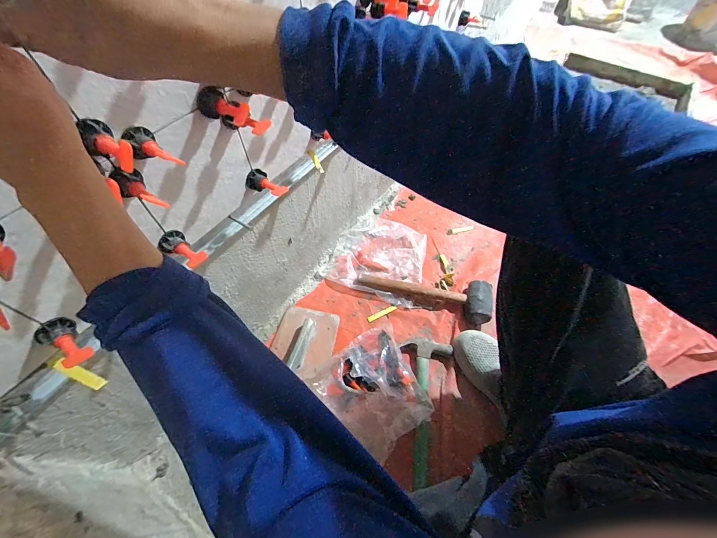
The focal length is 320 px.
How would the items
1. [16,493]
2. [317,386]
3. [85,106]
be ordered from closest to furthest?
[85,106] < [16,493] < [317,386]

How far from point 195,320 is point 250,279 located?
0.410 metres

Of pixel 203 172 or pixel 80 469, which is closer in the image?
pixel 203 172

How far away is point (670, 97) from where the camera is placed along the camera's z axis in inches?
48.53

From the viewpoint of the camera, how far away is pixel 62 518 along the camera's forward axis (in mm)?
353

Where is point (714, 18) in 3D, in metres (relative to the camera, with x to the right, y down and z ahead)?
(1.586, -1.116, 1.426)

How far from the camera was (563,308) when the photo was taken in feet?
1.359

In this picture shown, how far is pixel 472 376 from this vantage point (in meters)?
0.689

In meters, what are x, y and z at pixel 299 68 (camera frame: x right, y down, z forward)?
(-0.034, -0.117, 0.187)

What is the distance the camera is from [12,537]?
0.953ft

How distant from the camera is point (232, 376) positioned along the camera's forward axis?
0.239 metres

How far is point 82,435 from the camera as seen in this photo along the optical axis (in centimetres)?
46.2

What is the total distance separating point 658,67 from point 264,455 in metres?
2.150

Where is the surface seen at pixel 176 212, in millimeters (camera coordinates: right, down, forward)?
(-227, -70, 399)

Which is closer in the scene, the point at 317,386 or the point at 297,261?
the point at 317,386

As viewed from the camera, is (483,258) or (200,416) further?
(483,258)

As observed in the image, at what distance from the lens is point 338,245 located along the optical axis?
0.889 meters

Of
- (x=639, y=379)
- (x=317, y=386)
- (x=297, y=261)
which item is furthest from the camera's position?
(x=297, y=261)

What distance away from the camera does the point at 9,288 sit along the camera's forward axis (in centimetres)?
29.4

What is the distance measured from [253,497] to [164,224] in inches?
12.59

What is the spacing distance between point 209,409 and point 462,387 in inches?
23.50

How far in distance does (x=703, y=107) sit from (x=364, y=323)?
1.594 meters

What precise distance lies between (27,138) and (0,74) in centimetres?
3.2
